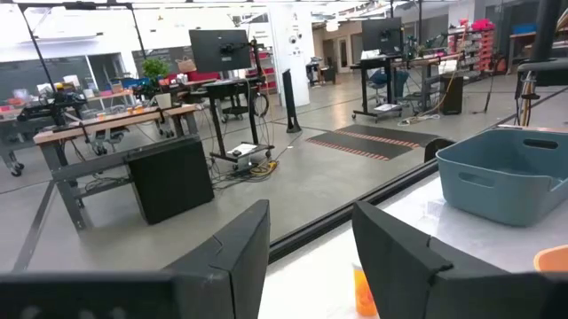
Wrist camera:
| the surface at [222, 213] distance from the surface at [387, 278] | 7 feet |
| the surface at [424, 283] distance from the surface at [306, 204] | 7 feet |
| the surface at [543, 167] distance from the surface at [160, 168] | 7 feet |
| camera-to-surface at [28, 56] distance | 11 feet |
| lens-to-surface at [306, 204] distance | 7 feet |
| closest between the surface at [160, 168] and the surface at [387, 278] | The surface at [387, 278] |
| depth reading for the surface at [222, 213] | 7 feet |
